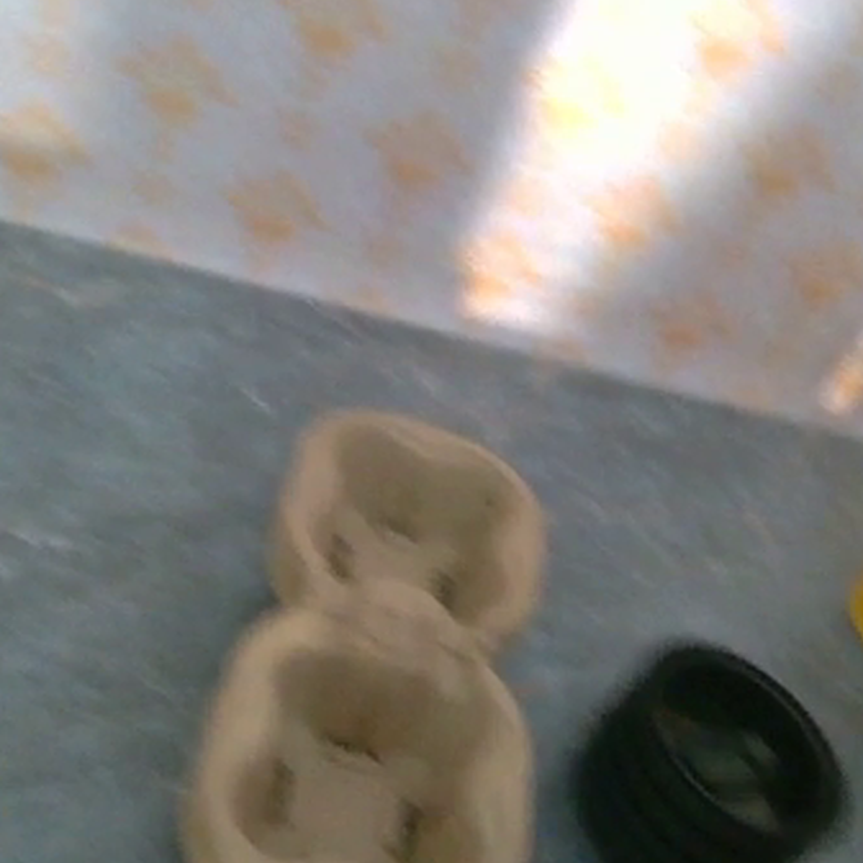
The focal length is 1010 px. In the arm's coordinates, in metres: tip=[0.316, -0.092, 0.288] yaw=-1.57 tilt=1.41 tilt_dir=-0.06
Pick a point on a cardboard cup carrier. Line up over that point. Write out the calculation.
Cardboard cup carrier: at (368, 735)
Spot straight below the gripper: below the image
Gap right in the image: about 0.066 m
Gap up in the image: about 0.156 m
Image right, in the arm's axes = (cos(yaw), sin(yaw)) = (cos(-1.57), sin(-1.57)) = (0.001, -1.000)
Image up, in the arm's axes = (-sin(yaw), cos(yaw)) = (1.000, 0.001)
Move = gap right * image right + gap up * image up = 0.066 * (0.001, -1.000) + 0.156 * (1.000, 0.001) = (0.156, -0.066) m
Target = tip + move = (0.316, -0.092) + (0.156, -0.066) = (0.472, -0.158) m
Length of the move = sqrt(0.156^2 + (-0.066)^2) = 0.169 m
Lined up to begin with (within 0.02 m)? 0.169 >= 0.02, so no
